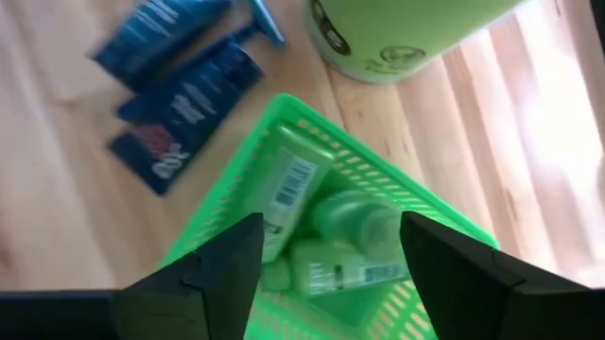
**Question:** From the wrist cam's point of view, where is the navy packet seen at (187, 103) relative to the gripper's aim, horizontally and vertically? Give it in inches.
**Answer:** Left 3.2 in, up 1.2 in.

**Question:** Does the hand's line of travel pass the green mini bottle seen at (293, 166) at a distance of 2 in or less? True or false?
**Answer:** True.

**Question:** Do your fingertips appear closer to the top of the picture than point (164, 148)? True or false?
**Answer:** False.

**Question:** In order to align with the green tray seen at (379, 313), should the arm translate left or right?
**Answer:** Right.

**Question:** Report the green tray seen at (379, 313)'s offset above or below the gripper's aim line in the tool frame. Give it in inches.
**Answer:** Down 4.1 in.

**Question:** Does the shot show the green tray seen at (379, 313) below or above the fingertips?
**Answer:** Below.

